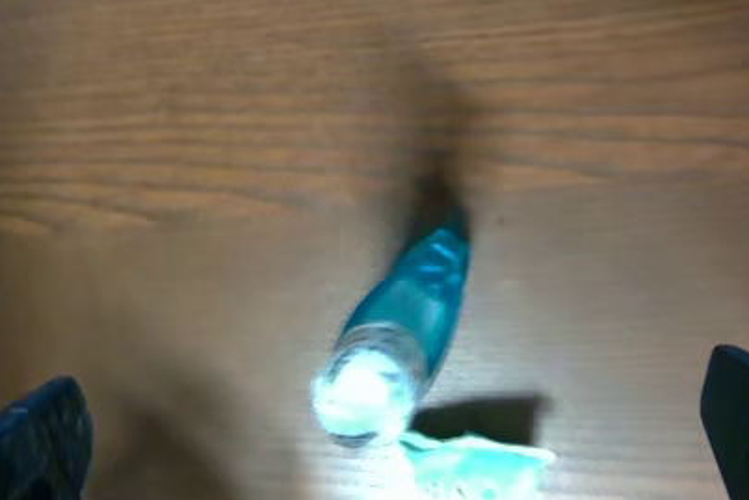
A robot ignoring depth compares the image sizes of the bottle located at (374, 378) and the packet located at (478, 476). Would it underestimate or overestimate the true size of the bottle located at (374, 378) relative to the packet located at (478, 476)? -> overestimate
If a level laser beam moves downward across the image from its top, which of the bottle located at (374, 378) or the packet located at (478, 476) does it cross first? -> the bottle
